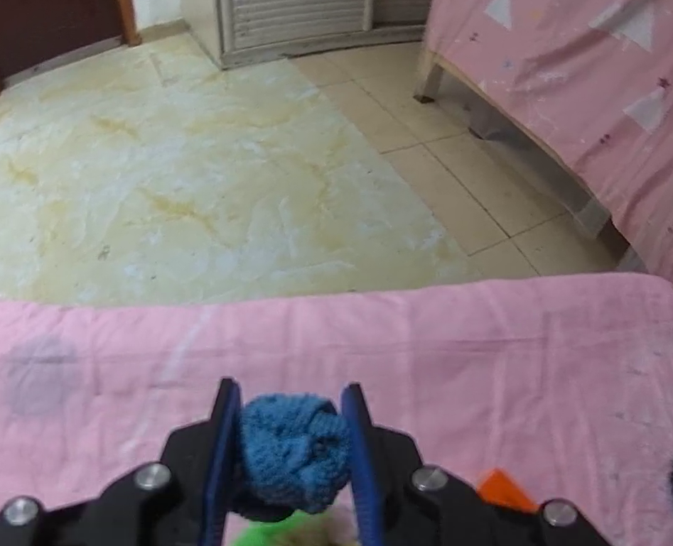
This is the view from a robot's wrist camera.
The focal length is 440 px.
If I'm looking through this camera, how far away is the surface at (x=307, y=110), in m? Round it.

1.64 m

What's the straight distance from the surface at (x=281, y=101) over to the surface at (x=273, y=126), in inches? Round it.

7 in

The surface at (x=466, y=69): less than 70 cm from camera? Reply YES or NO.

NO

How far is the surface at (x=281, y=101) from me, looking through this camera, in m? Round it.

1.66 m

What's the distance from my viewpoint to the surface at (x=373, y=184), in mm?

1417 mm

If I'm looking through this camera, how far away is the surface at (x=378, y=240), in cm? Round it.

128 cm

